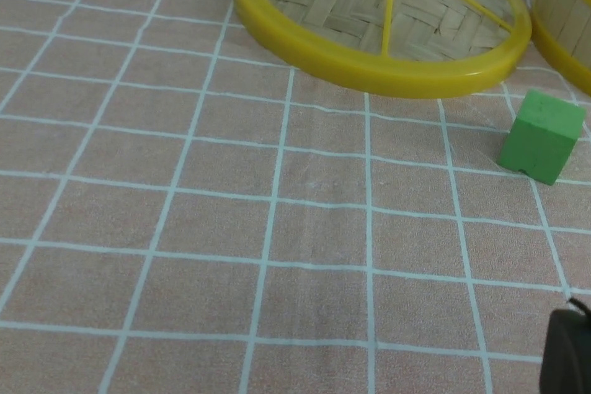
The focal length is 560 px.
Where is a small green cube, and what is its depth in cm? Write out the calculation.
Location: (544, 136)
Endpoints: (526, 173), (560, 100)
Span in the image = √((560 - 526)² + (173 - 100)²) = 81 px
True span ≈ 4.6 cm
Distance from the camera = focal length · true span / span in the image = 560 · 4.6 / 81 = 31.8 cm
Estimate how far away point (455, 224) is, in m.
0.28
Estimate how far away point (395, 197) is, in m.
0.29
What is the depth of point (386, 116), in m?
0.34
